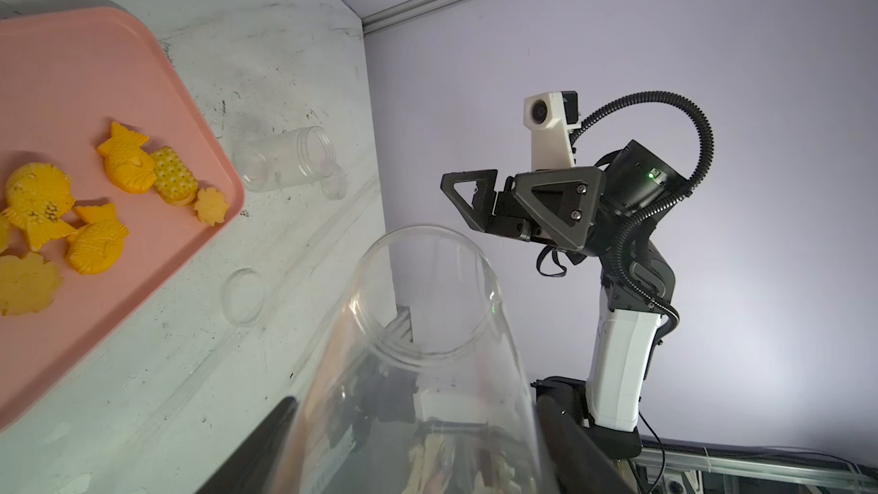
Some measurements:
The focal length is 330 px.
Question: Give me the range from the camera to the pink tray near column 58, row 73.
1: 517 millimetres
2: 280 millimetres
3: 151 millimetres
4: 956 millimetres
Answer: 2

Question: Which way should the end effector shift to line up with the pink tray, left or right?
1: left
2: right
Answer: 1

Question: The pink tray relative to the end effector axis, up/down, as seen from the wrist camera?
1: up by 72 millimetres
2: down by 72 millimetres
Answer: 1

